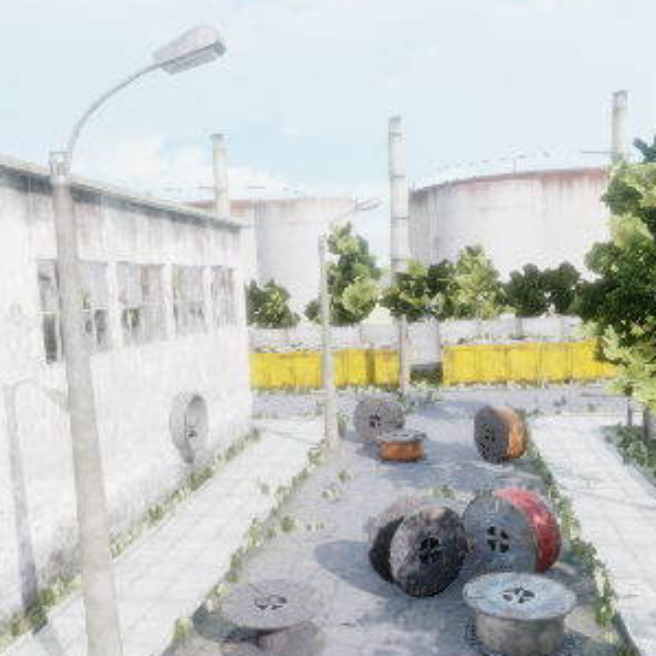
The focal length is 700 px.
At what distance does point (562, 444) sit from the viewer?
28.8 meters

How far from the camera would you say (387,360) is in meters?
46.2

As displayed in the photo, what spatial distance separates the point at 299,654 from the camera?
42.7 feet

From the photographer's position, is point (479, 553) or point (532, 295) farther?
point (532, 295)

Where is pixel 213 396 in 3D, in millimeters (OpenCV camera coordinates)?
(-4682, 2850, 28239)

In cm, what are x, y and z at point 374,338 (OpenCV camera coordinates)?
(340, 102, 5351)

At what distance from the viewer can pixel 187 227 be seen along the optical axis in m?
26.3

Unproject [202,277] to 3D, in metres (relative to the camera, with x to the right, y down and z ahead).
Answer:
(-5.07, -1.93, 28.15)

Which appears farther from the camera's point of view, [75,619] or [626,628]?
[75,619]

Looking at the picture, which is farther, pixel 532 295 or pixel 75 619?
pixel 532 295

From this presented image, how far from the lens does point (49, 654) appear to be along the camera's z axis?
44.0 feet

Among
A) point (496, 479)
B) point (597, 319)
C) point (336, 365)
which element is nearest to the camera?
point (597, 319)

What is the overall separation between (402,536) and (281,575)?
369cm

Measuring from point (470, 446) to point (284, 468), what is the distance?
7.95 metres

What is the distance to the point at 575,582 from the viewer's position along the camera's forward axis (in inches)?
623

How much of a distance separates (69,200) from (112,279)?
1093cm

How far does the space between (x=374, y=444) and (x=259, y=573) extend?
1380 centimetres

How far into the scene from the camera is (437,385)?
153 ft

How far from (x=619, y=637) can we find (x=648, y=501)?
8803 millimetres

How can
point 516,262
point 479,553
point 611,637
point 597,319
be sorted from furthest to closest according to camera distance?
point 516,262, point 597,319, point 479,553, point 611,637

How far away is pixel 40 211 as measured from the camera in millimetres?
16754

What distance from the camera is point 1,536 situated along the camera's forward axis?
14.5m

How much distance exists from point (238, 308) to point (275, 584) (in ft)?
63.4
